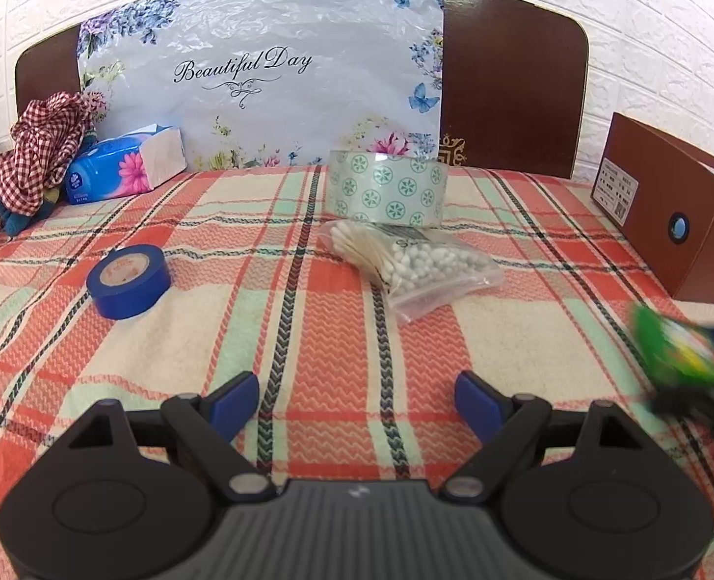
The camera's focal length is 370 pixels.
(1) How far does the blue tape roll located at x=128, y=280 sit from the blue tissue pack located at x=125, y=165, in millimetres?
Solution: About 221 mm.
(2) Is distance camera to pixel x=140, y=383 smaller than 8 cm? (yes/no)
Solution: No.
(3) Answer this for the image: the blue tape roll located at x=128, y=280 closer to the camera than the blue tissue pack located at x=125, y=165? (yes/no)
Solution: Yes.
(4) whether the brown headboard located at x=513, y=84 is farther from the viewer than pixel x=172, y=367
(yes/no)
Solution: Yes.
